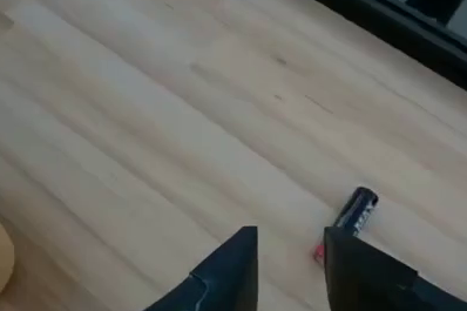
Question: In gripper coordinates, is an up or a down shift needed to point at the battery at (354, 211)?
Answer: Down

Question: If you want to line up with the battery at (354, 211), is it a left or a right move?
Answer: Right

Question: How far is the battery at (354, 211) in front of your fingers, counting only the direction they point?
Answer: About 3.6 inches

